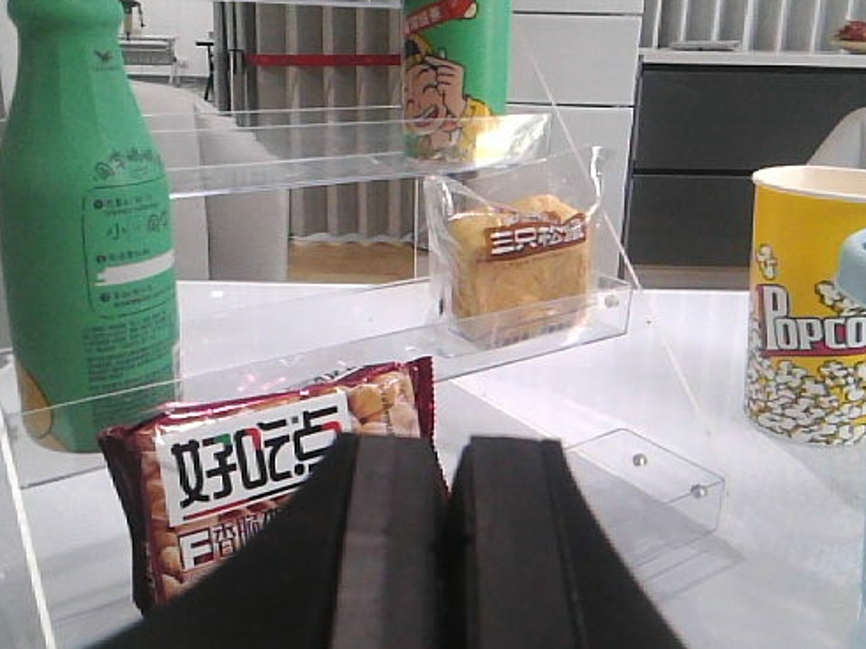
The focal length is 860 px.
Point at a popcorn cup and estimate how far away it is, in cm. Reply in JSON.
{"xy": [836, 323], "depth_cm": 56.8}
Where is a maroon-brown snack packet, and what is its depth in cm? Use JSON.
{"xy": [263, 482], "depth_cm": 34.1}
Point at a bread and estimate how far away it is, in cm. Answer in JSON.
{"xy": [519, 261], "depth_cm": 46.1}
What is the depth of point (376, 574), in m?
0.083
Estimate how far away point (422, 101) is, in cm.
51.4
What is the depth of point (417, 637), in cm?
7.5
